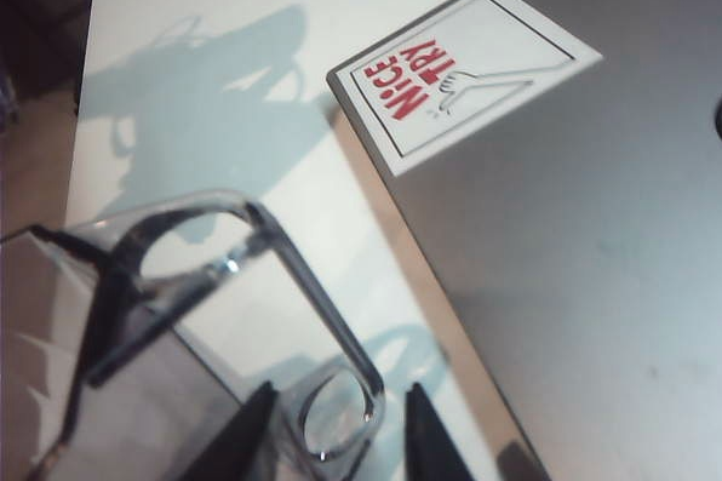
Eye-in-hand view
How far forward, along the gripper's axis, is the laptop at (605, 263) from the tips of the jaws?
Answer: 5.9 centimetres
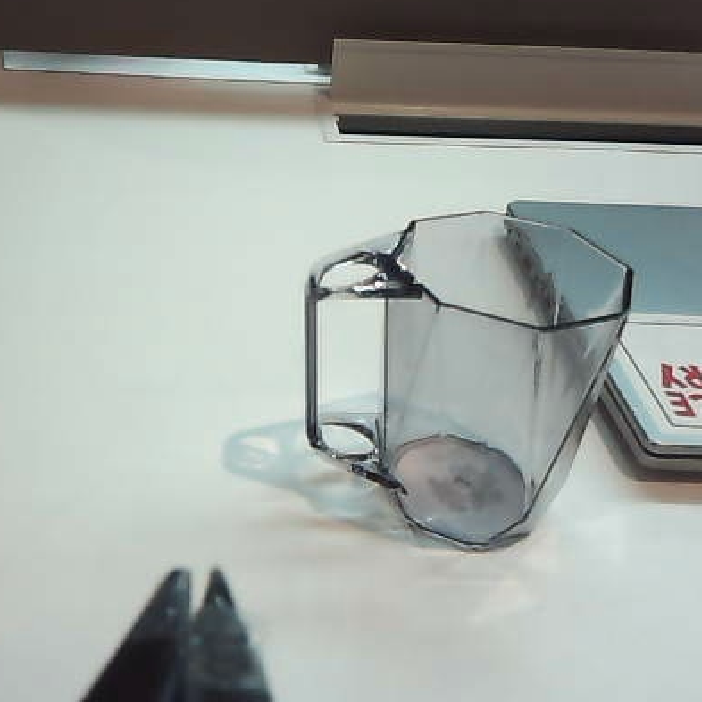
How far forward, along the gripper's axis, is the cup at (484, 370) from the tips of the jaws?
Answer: 14.6 centimetres
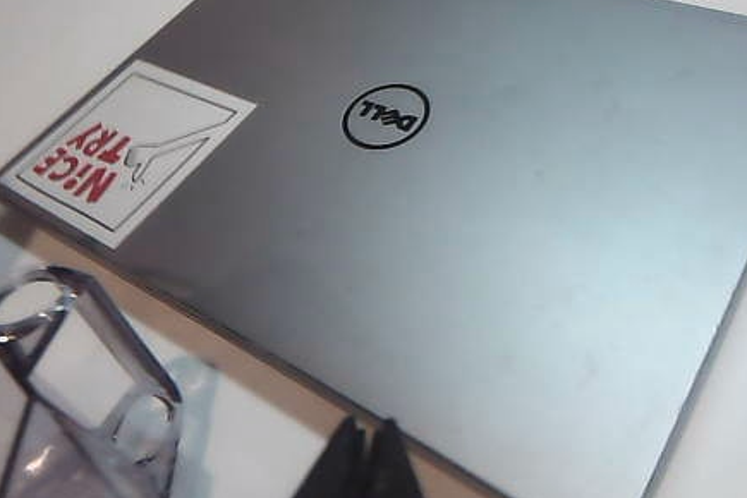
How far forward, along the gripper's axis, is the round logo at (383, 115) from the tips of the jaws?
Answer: 24.1 centimetres
